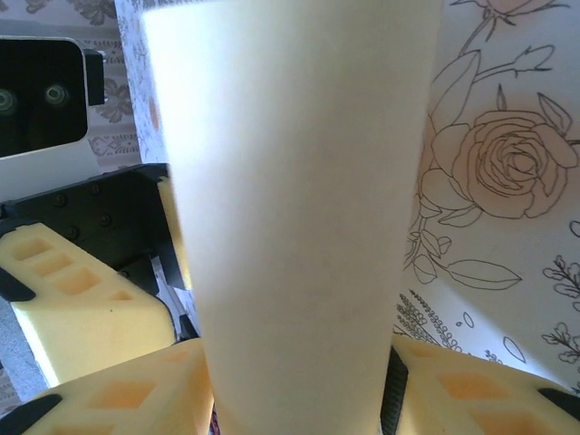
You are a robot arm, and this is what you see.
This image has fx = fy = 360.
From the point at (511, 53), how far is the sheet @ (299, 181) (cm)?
I'd say 6.2 cm.
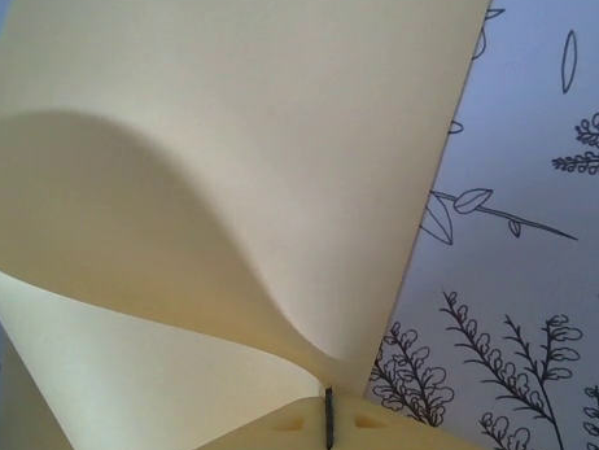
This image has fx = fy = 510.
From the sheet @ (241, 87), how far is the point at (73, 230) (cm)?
I'd say 5.6 cm.
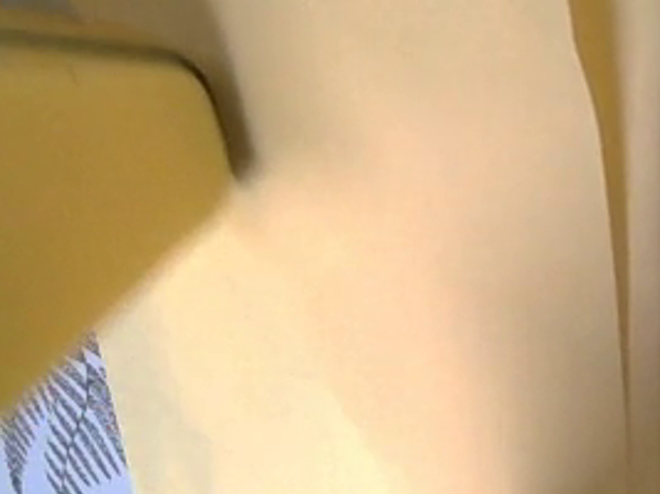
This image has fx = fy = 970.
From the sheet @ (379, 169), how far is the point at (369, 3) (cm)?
I'd say 1.4 cm.
